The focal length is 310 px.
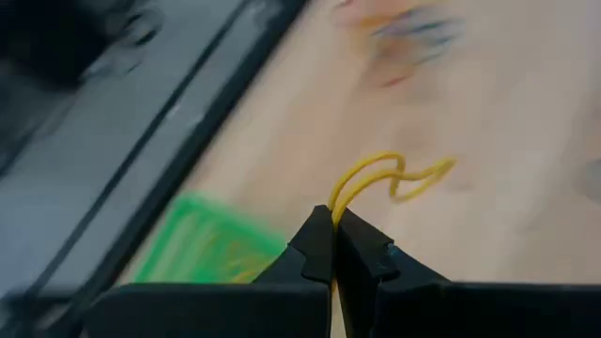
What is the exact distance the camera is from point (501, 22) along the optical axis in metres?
0.293

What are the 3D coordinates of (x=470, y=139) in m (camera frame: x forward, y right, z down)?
(0.261, 0.144, -0.028)

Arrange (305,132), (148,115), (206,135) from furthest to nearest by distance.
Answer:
1. (148,115)
2. (206,135)
3. (305,132)

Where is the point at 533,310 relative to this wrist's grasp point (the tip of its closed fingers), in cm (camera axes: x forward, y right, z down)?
(-7.5, 1.7, -0.3)

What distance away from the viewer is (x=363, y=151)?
286mm

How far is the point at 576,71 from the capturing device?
0.839ft

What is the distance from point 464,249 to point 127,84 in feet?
6.657

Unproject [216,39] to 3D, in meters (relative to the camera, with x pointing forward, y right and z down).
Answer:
(1.696, -0.485, -0.740)

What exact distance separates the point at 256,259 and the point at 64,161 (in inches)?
76.47

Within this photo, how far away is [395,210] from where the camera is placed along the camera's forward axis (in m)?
0.258

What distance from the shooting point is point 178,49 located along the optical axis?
1.761m

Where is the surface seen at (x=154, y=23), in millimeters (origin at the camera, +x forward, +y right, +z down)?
(1784, -879, -882)

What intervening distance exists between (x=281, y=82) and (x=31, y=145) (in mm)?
2098

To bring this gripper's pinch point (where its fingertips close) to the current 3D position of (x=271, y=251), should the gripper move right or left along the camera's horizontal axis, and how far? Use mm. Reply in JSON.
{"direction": "left", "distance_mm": 39}

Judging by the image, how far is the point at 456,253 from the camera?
0.233 meters

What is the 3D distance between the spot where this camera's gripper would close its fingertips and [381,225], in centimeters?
16.0

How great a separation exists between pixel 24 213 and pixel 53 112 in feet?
1.919

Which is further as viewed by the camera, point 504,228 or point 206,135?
point 206,135

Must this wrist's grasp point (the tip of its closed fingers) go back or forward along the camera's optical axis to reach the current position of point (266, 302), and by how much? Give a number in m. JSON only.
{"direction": "back", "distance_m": 0.075}

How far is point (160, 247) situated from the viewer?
0.850 feet

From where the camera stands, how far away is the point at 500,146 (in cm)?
25.2

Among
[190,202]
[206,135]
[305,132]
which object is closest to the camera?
[190,202]

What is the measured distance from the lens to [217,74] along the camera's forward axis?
1591 millimetres

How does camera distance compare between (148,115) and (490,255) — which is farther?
(148,115)

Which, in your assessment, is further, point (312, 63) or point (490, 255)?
point (312, 63)

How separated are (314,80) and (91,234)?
1.589 meters

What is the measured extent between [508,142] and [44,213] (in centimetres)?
207.5
